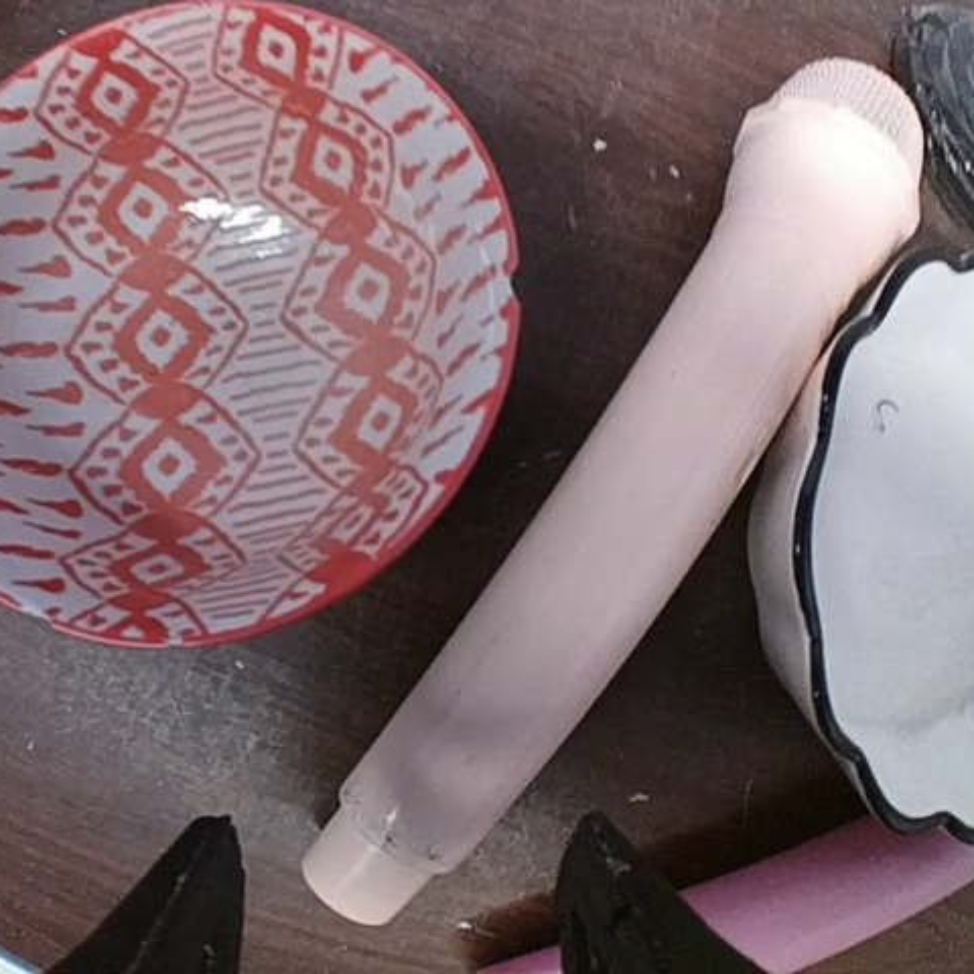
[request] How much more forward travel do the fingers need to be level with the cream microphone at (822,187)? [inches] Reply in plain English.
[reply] 2.8 inches.
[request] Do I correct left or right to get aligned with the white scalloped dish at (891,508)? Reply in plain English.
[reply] Pretty sure it's right.
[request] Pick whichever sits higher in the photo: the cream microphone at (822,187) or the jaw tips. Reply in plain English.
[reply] In the photo, the cream microphone at (822,187) appears higher than the jaw tips.
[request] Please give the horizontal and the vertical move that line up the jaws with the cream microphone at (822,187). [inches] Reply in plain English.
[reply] Just 3.6 inches right and 3.8 inches up.
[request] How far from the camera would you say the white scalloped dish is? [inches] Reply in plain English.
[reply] It's roughly 5.7 inches from the lens.
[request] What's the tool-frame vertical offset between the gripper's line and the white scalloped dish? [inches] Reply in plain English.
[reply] The white scalloped dish is 0.9 inches up.
